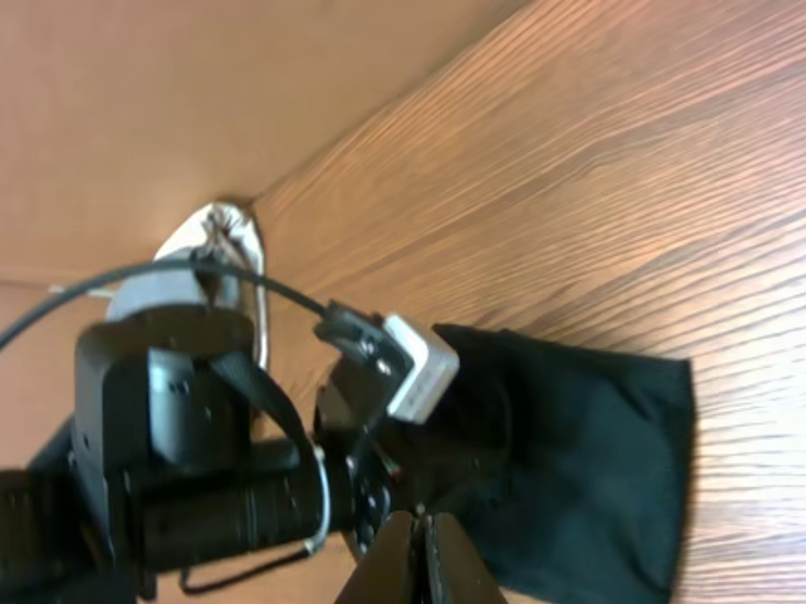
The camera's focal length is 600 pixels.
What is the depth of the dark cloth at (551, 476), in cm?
46.4
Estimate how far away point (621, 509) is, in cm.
40.5
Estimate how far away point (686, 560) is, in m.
0.393
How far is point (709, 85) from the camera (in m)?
0.407
